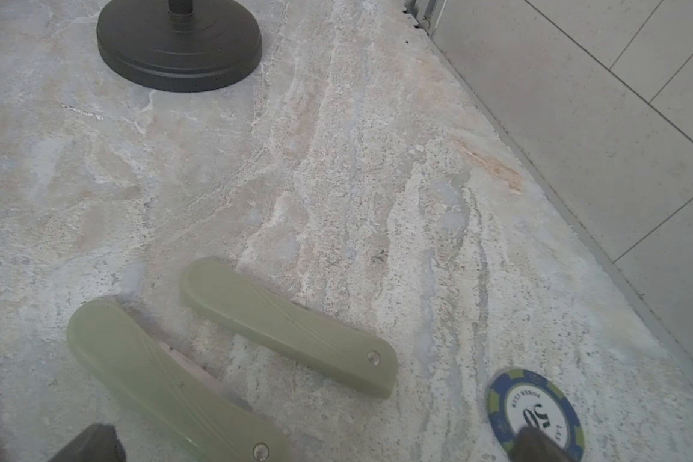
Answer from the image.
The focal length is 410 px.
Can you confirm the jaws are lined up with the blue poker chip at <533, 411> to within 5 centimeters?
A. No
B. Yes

A

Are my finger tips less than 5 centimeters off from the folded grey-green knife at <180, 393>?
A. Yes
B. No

B

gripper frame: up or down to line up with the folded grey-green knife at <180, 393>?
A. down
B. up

A

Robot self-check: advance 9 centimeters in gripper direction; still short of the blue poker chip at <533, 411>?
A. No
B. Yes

A

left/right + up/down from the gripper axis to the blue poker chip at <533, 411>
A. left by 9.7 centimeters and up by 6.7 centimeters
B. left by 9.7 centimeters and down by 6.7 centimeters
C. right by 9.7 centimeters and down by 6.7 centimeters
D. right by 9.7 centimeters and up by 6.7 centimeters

C

